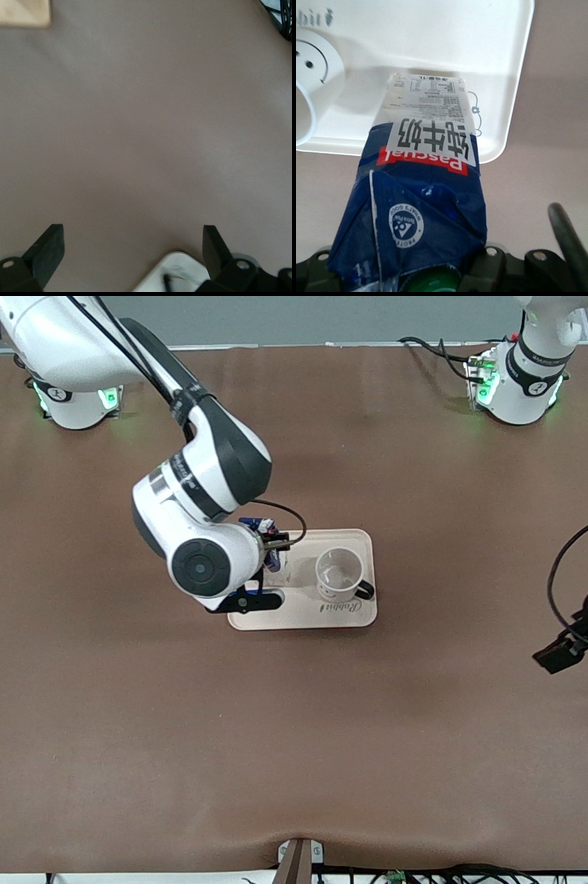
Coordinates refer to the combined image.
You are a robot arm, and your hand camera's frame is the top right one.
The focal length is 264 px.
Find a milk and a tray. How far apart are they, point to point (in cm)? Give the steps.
Milk: pixel (425, 171), depth ≈ 13.1 cm
Tray: pixel (438, 35), depth ≈ 25.9 cm
Offset across the image ≈ 11.5 cm
Depth offset = 25.9 − 13.1 = 12.8 cm
Total distance = √(offset across the image² + depth offset²) = √(11.5² + 12.8²) = 17.2 cm
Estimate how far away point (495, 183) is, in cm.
38.0
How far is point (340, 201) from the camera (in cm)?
44.2
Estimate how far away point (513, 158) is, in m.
0.348
